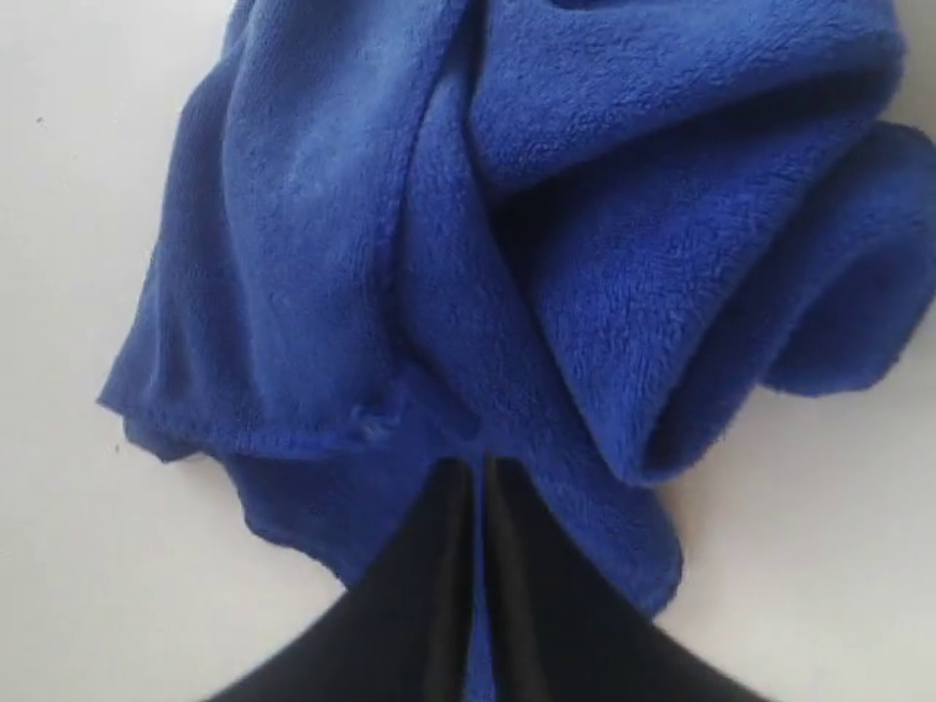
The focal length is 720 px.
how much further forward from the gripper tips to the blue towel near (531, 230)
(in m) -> 0.056 metres or so.
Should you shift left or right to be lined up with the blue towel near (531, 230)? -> Going by the photo, right.
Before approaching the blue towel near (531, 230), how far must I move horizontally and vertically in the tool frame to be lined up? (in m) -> Move the gripper 0.013 metres to the right and 0.034 metres up.
